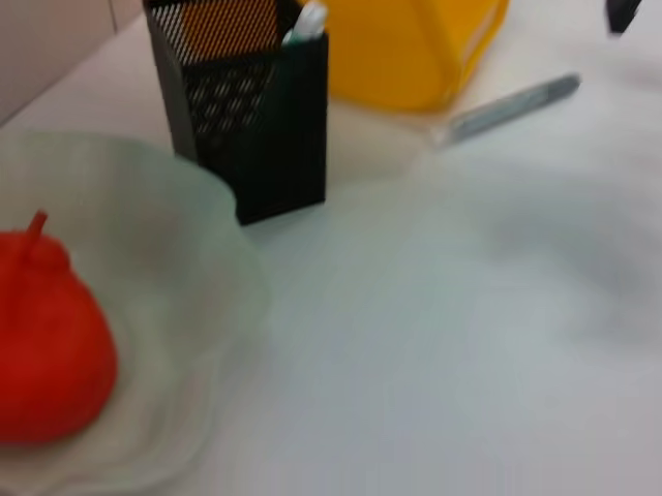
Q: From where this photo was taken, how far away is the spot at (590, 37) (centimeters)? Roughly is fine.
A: 52 cm
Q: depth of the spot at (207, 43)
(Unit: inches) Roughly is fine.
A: 14 in
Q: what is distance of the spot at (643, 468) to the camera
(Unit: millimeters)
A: 271 mm
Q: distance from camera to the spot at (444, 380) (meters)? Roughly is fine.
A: 0.30 m
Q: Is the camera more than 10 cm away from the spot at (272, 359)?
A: yep
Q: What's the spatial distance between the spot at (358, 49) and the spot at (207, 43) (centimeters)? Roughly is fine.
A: 10 cm
